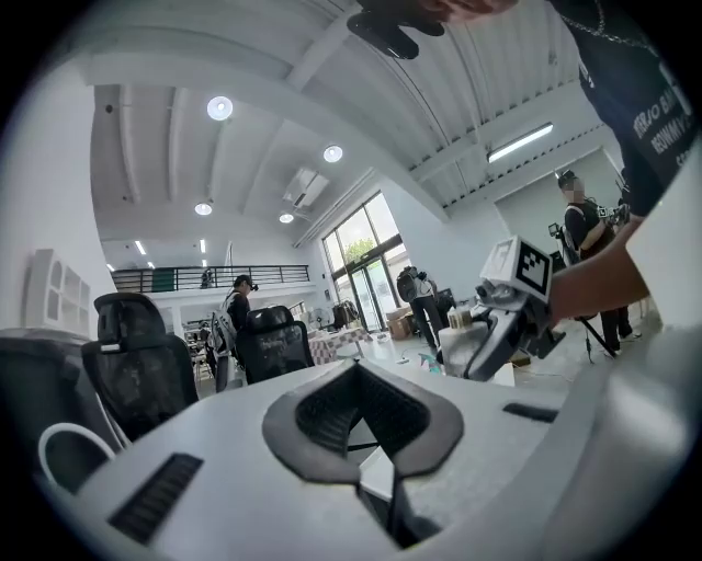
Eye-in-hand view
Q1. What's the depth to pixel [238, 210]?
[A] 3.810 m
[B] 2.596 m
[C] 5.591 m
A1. [C] 5.591 m

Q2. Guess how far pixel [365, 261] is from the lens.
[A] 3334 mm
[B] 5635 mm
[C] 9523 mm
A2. [B] 5635 mm

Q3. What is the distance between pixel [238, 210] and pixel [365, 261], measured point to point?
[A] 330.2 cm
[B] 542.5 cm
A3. [B] 542.5 cm

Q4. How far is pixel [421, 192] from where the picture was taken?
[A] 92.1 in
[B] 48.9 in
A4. [A] 92.1 in

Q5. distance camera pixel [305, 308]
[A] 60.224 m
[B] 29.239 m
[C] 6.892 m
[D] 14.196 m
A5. [C] 6.892 m

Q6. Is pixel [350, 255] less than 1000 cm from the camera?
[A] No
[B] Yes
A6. [B] Yes

